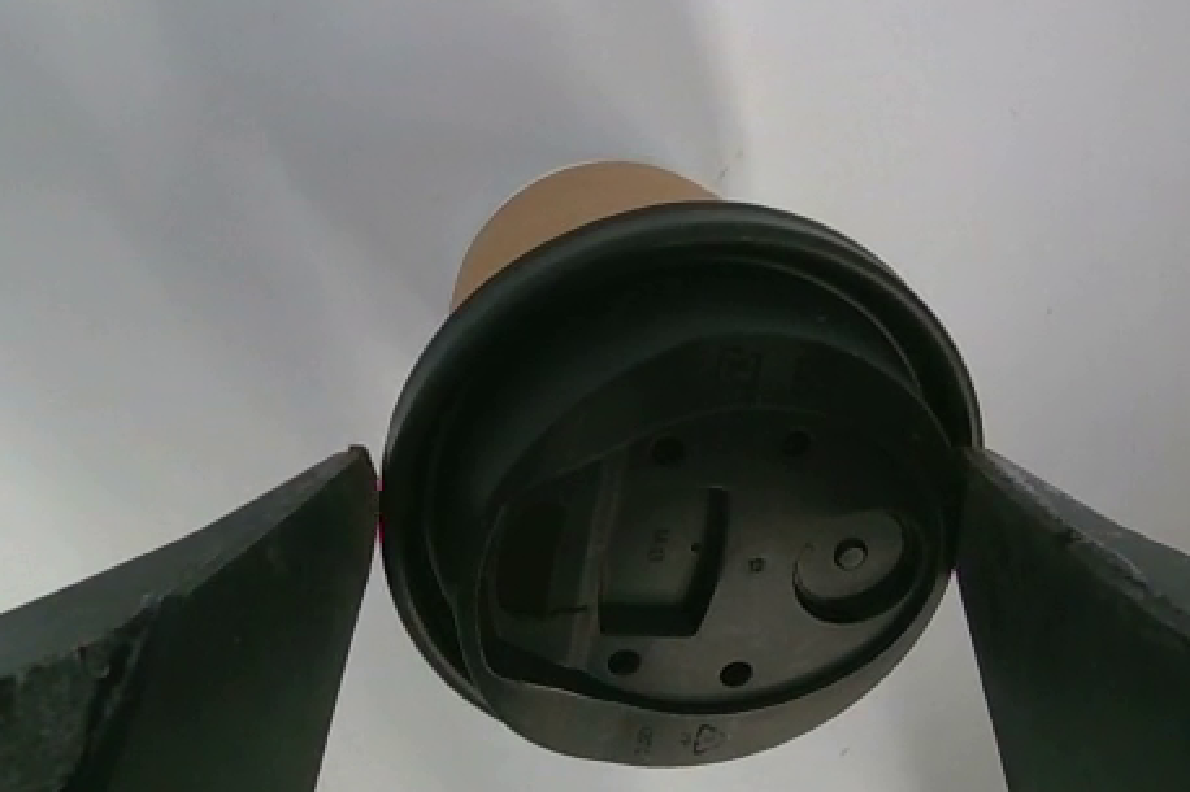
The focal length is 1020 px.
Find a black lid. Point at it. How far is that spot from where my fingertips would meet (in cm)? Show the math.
Where the fingertips would meet: at (656, 474), depth: about 14.9 cm
Black lid: at (669, 460), depth: about 12.5 cm
Forward = object depth - fingertip depth = 12.5 - 14.9 = -2.4 cm
Right of the fingertips: about 0.2 cm
Down from the fingertips: about -0.4 cm
Total distance = sqrt(forward^2 + right^2 + down^2) = sqrt((-2.4)^2 + 0.2^2 + (-0.4)^2) = 2.4 cm
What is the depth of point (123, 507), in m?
0.223
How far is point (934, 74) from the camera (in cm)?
22.0
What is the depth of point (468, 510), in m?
0.127
